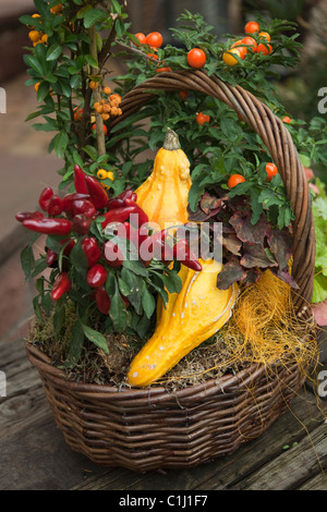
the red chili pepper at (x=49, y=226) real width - 14 millimeters
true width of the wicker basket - 288 millimeters
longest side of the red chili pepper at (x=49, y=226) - 46 millimeters
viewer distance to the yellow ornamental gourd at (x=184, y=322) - 900 millimeters
